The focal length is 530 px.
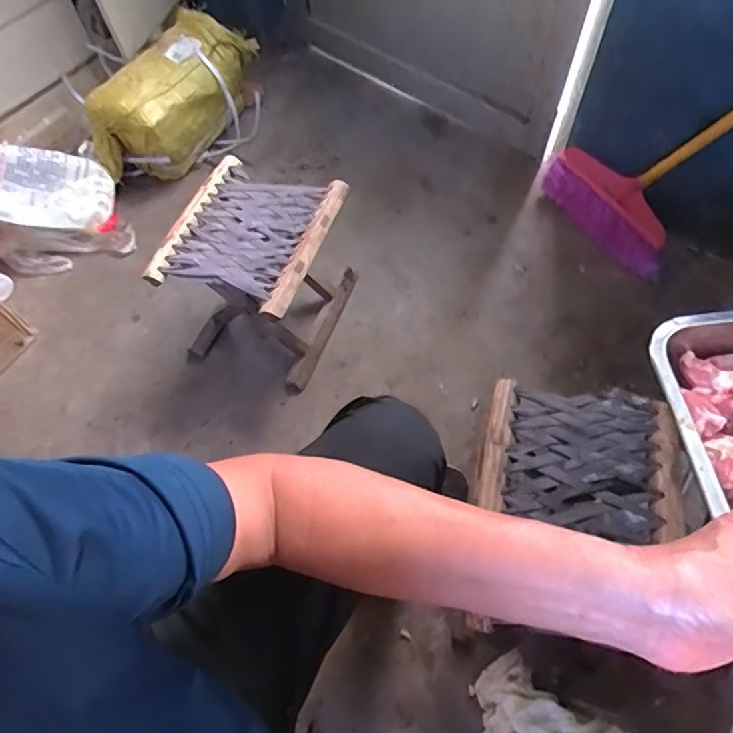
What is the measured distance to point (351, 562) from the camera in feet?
1.072

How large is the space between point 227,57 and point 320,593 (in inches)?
45.51

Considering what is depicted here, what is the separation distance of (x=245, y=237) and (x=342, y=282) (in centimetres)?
26.8

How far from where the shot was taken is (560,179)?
107.6 cm

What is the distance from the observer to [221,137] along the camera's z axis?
1.205 meters

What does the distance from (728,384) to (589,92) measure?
0.795 meters

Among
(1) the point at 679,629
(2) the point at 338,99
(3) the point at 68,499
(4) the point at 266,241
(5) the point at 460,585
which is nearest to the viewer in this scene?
(3) the point at 68,499

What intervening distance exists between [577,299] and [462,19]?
0.631 m

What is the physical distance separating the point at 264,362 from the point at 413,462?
570mm

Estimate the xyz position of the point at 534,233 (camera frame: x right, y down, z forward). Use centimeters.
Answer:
(34.6, -27.3, 108.3)

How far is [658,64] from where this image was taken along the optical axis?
857 millimetres

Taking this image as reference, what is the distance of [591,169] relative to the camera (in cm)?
103.6

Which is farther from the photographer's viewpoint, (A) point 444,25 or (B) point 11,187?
(A) point 444,25

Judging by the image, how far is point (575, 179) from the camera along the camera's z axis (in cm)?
105.8

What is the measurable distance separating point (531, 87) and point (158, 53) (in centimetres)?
74.9

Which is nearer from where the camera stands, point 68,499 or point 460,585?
point 68,499

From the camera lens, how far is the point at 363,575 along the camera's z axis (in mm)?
330

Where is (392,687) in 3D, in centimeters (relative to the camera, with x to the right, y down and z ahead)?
(3.6, 45.5, 74.6)

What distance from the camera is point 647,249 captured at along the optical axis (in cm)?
100.6

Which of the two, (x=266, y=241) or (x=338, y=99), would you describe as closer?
(x=266, y=241)

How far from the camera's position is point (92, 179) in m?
1.026

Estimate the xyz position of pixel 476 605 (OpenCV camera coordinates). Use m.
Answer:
(0.064, 0.139, 0.305)

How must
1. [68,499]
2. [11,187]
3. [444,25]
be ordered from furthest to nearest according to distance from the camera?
[444,25] > [11,187] > [68,499]
